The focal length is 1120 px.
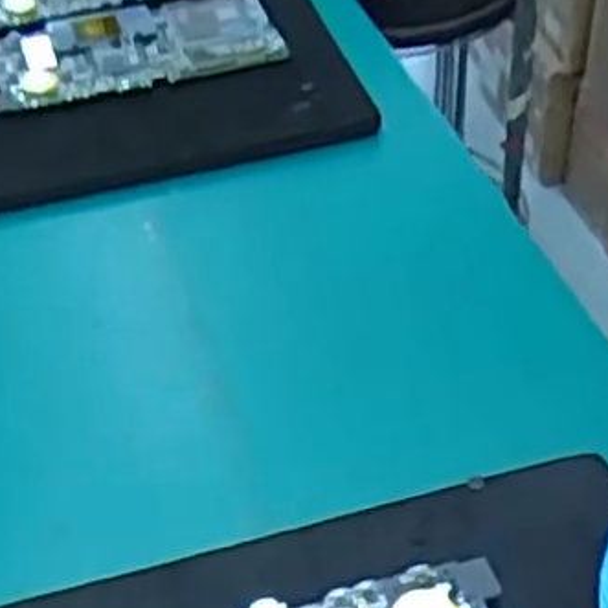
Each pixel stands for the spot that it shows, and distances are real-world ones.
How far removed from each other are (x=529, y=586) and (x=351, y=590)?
0.06 m

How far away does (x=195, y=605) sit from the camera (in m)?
0.35

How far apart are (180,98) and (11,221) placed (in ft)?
0.37

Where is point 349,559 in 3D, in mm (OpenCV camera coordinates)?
(15, 82, 359)

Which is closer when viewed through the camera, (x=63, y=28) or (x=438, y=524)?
(x=438, y=524)

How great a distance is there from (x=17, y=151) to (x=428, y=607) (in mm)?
313

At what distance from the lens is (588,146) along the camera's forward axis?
162.3cm

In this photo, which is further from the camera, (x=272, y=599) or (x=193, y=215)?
(x=193, y=215)

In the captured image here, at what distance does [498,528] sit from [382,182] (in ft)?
0.79

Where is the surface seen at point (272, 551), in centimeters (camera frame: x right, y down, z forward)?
(-1.0, 8.2, 36.7)

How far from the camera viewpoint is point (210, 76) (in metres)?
0.58

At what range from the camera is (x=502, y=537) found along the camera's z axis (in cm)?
37.0

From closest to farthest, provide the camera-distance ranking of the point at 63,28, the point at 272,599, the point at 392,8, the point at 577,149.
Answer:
the point at 272,599 → the point at 63,28 → the point at 392,8 → the point at 577,149

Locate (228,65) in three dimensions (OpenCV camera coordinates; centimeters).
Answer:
(-4.0, -12.4, 58.6)

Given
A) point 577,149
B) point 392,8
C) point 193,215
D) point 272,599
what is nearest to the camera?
point 272,599

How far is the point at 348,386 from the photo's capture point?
0.57 m

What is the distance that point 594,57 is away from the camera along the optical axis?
60.11 inches

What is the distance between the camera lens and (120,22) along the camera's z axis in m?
0.61

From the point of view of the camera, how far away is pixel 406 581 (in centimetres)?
34.9

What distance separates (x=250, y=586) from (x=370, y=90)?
0.31 meters

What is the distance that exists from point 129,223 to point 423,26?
0.73m

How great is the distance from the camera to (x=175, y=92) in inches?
22.65
